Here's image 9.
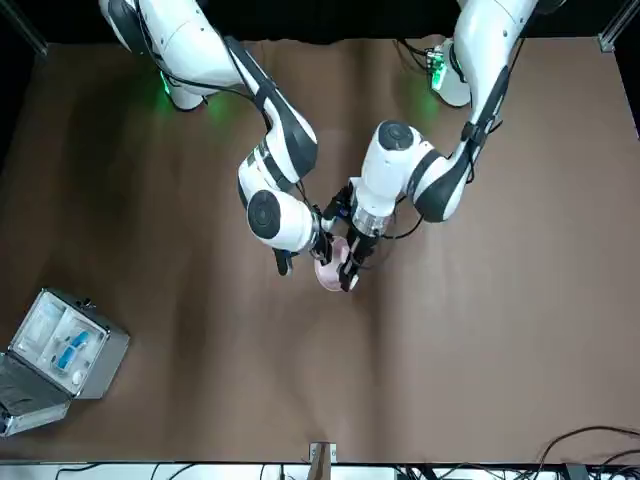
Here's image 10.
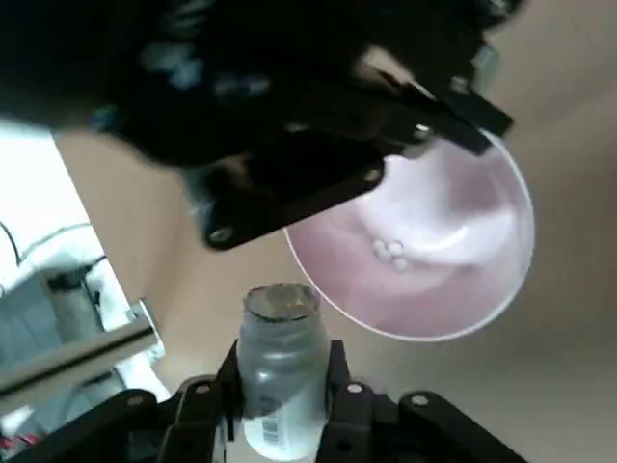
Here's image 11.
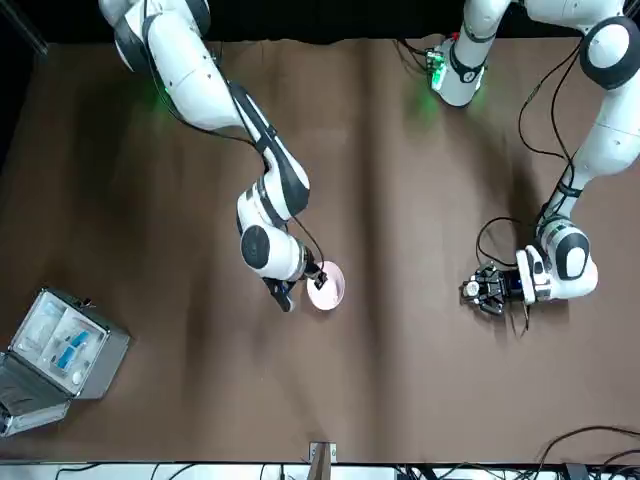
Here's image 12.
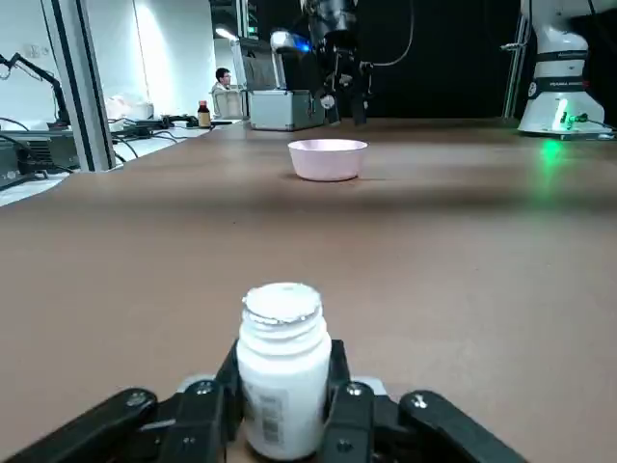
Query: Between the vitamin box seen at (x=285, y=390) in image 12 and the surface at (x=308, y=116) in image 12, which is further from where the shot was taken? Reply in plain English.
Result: Probably the surface at (x=308, y=116) in image 12.
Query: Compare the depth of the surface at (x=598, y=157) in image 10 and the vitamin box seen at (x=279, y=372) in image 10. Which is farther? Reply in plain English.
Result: The surface at (x=598, y=157) in image 10 is the more distant one.
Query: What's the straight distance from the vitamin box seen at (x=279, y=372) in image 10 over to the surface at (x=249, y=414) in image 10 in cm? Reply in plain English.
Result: Around 2.3 centimeters.
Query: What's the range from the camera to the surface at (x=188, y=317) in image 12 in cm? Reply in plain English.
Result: 22.6 centimeters from the camera.
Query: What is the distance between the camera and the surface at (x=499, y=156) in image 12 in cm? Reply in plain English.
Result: 72.4 centimeters.
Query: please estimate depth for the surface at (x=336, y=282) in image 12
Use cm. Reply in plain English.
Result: Approximately 26.5 centimeters.
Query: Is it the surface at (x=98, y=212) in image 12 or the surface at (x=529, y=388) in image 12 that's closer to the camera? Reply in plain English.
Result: It's the surface at (x=529, y=388) in image 12.
